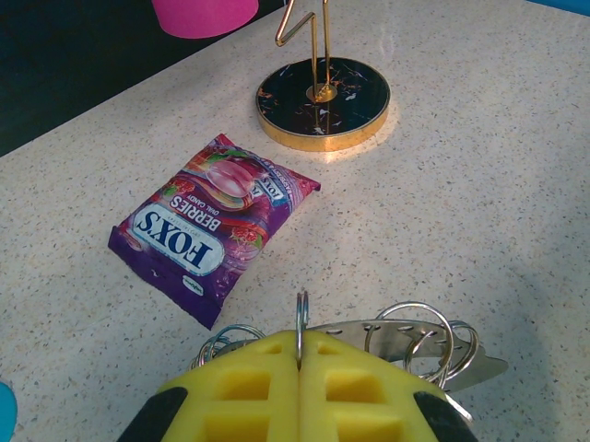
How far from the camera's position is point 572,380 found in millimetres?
239

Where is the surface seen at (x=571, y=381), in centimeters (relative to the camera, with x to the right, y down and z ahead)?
(18.6, 10.8, 23.9)

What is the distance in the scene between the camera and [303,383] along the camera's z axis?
67mm

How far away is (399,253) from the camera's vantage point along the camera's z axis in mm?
307

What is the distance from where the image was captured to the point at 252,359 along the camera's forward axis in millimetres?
75

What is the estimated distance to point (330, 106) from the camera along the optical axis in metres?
0.400

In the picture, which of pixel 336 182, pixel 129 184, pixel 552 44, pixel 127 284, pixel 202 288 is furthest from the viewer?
pixel 552 44

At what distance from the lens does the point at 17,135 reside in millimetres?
434

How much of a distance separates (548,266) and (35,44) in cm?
56.1

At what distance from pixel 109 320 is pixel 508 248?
34.0 cm

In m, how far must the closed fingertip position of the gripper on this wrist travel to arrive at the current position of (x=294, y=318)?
0.195

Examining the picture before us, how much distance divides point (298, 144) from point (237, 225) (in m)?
0.128

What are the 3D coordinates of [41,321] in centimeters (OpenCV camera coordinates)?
(-21.4, 8.6, 30.0)

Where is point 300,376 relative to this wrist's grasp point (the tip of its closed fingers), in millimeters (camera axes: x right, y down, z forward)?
(0, -4, -24)

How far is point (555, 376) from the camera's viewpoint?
242mm

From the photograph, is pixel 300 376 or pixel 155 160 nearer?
pixel 300 376

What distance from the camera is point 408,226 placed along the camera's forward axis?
0.323 metres

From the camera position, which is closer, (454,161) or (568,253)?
(568,253)

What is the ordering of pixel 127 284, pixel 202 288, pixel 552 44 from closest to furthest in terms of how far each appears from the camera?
pixel 202 288, pixel 127 284, pixel 552 44

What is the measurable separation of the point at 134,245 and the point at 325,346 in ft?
0.909

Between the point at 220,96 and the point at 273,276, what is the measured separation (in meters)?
0.274

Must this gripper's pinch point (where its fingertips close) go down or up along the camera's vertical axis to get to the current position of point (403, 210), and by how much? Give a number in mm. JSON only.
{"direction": "up", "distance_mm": 44}

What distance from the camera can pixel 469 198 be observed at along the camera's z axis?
0.334m

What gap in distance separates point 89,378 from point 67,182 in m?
0.228

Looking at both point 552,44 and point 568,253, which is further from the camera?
point 552,44

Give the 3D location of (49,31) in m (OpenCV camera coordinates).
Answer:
(-0.278, -0.213, 0.401)

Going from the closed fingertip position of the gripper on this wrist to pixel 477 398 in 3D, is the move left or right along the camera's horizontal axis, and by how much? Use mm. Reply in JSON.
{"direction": "right", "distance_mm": 121}
